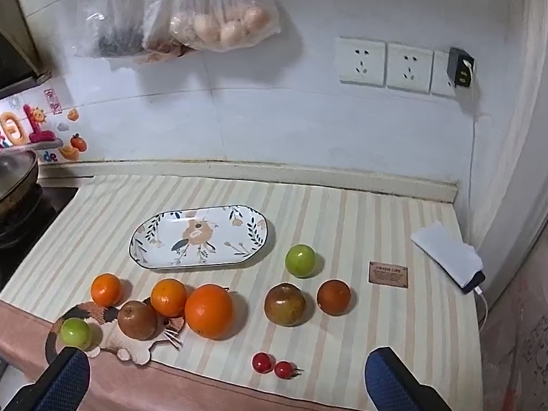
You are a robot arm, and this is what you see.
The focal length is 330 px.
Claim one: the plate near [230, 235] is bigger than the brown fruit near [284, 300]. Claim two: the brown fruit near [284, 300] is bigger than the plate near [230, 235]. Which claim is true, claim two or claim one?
claim one

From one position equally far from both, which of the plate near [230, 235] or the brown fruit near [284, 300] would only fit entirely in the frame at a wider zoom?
the plate

